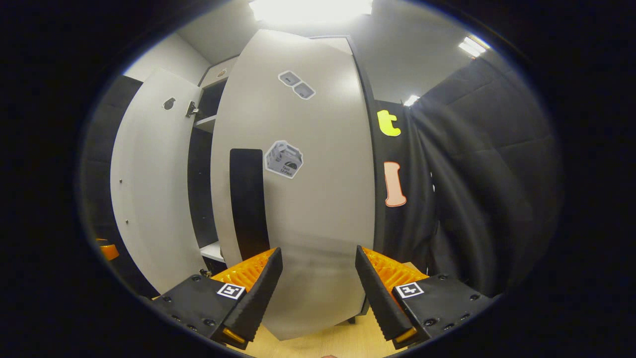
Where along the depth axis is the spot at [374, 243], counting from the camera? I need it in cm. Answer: The spot at [374, 243] lies at roughly 23.8 centimetres from the camera.
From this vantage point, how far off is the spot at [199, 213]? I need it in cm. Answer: The spot at [199, 213] sits 38.6 centimetres from the camera.
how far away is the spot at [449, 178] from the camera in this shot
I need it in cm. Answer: The estimated depth of the spot at [449, 178] from the camera is 70.5 centimetres.
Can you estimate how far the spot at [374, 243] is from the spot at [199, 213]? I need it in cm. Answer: The direct distance between the spot at [199, 213] and the spot at [374, 243] works out to 48.8 centimetres.
